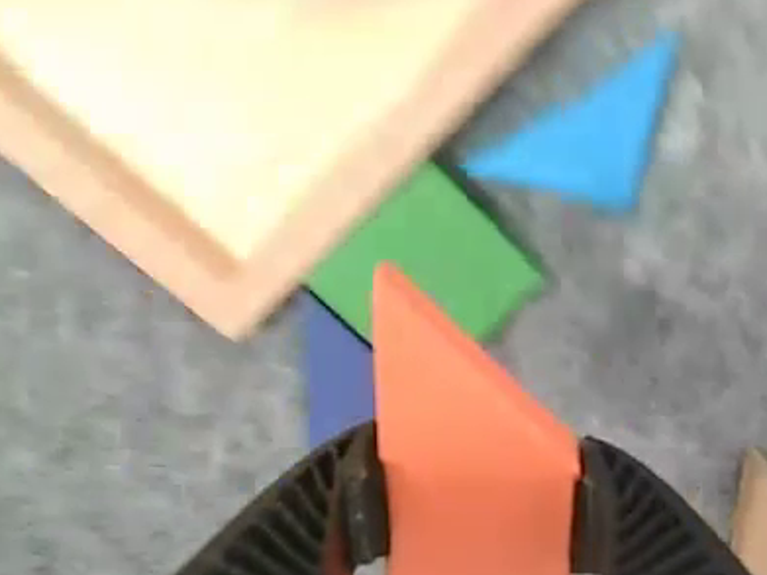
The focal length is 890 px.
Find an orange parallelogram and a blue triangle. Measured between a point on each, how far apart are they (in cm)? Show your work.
Orange parallelogram: pixel (469, 521), depth ~ 12.6 cm
Blue triangle: pixel (597, 144), depth ~ 18.1 cm
Gap in the image plane ~ 6.8 cm
Depth gap = 18.1 - 12.6 = 5.5 cm
Total distance = sqrt(gap in the image plane**2 + depth gap**2) = sqrt(6.8**2 + 5.5**2) = 8.7 cm
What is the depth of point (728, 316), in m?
0.205
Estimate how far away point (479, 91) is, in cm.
17.4
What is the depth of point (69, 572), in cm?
21.4
